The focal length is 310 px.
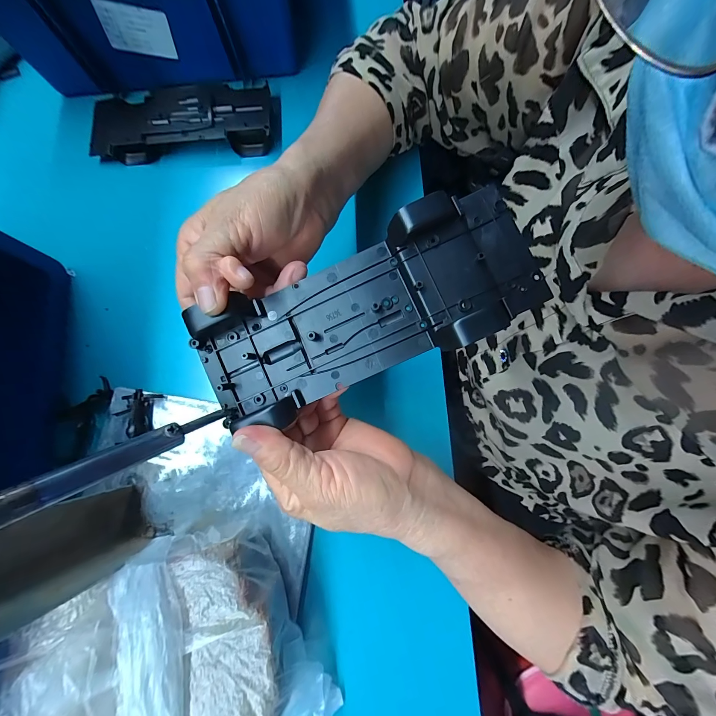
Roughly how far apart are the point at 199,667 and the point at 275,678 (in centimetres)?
4.8

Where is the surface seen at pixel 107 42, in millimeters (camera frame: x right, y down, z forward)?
(-252, -318, 311)

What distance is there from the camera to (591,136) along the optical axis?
19.3 centimetres

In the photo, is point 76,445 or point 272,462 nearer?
point 272,462

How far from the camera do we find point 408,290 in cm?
17.6

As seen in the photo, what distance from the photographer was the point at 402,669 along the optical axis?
0.597 meters

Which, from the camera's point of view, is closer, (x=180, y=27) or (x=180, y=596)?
(x=180, y=596)

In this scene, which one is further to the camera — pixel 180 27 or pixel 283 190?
pixel 180 27

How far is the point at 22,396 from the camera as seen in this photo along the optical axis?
30.7 centimetres

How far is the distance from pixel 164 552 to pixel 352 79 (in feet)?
1.243

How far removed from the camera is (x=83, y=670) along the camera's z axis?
7.08 inches

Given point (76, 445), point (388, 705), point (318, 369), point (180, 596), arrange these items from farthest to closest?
point (388, 705) → point (76, 445) → point (180, 596) → point (318, 369)

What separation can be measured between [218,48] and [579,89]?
0.377 m

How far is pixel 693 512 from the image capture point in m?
0.169

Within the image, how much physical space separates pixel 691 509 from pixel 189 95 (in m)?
0.536

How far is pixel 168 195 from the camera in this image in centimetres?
36.5

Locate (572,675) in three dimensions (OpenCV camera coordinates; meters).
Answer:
(0.138, 0.205, 0.198)

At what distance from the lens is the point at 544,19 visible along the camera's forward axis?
192 mm

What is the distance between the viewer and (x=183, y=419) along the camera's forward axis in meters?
0.278

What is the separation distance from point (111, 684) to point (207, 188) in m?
0.433

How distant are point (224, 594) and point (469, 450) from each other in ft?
1.062

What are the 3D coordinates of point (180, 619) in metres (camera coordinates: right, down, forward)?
(-0.113, 0.167, 0.197)

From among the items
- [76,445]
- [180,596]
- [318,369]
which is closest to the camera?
[318,369]
